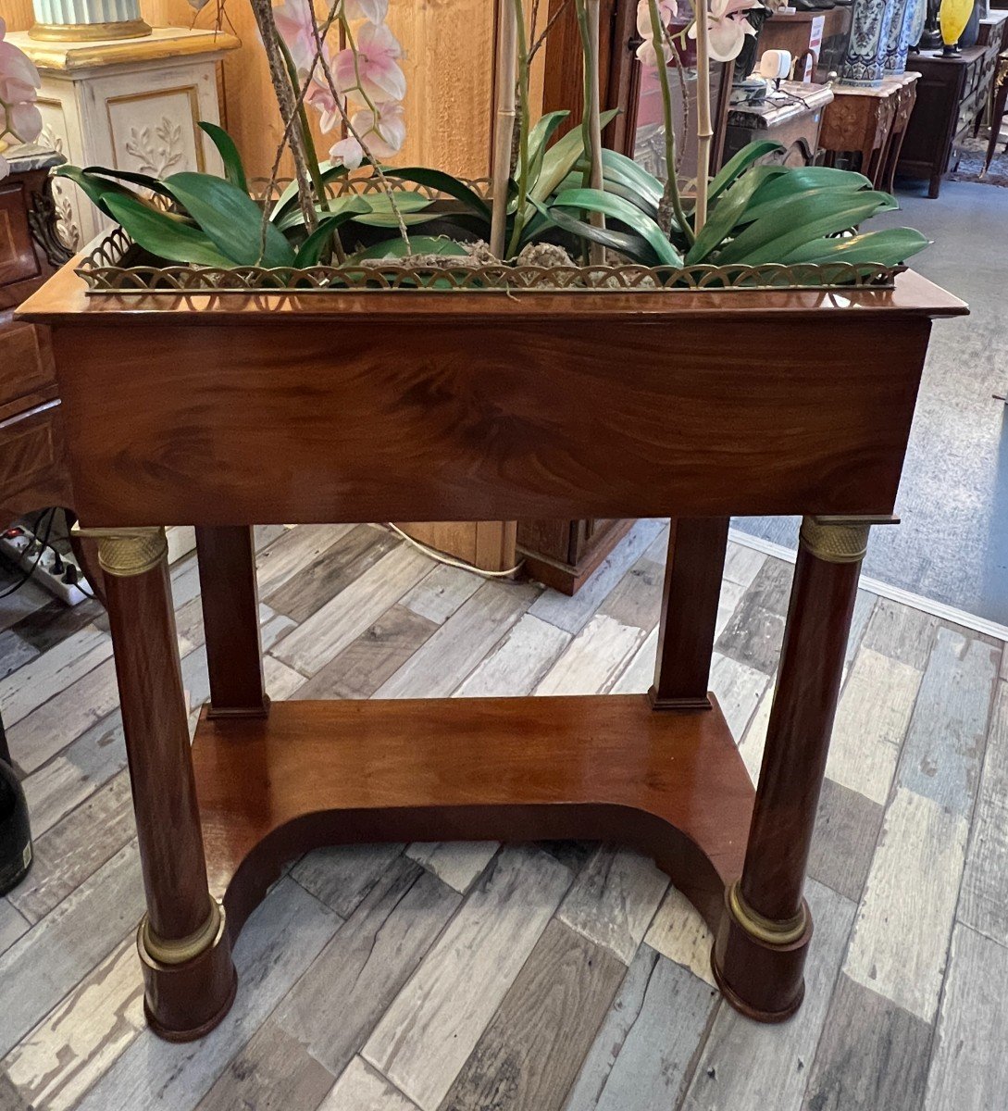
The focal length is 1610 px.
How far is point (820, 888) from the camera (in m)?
1.809
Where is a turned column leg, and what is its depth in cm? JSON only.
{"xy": [166, 794], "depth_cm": 147.4}
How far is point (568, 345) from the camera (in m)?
1.292
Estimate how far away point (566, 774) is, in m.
1.808
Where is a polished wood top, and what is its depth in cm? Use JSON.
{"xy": [445, 309], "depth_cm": 126.7}
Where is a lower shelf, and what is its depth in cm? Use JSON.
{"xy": [473, 783], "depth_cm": 179.6}
